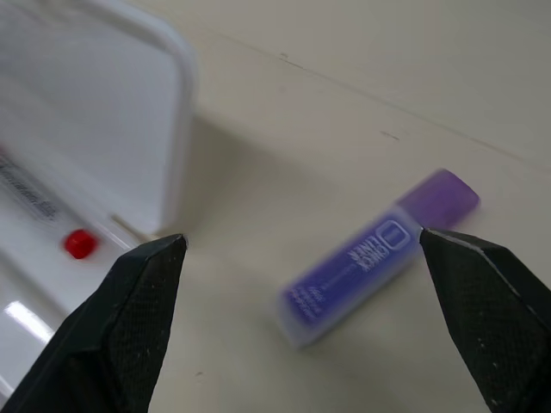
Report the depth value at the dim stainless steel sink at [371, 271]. I can't find the dim stainless steel sink in this picture.
